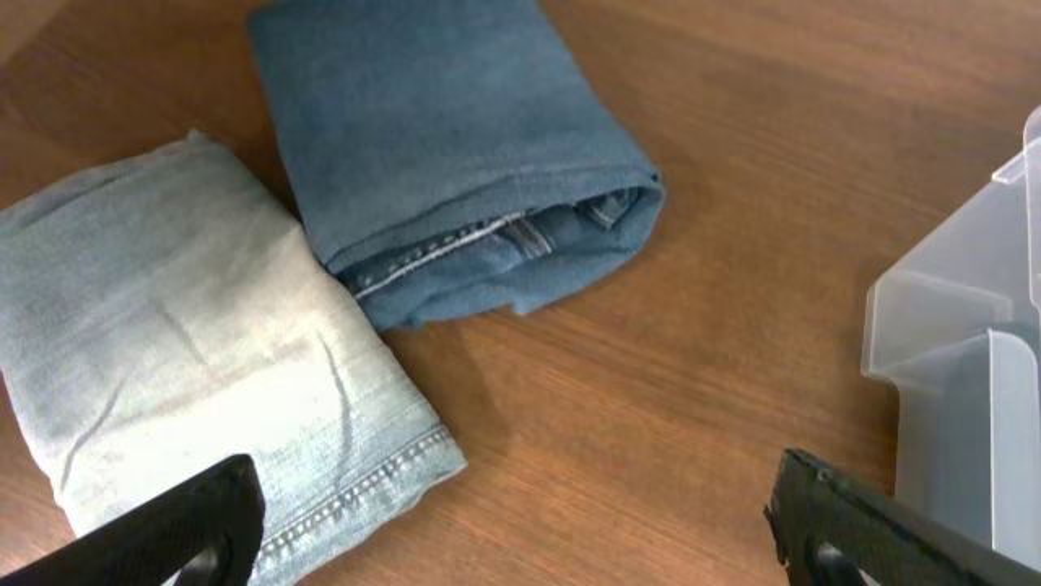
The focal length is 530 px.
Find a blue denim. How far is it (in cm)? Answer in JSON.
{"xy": [479, 189], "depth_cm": 27.3}
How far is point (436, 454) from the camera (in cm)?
25.3
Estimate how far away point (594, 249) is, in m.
0.304
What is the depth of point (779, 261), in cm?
32.5
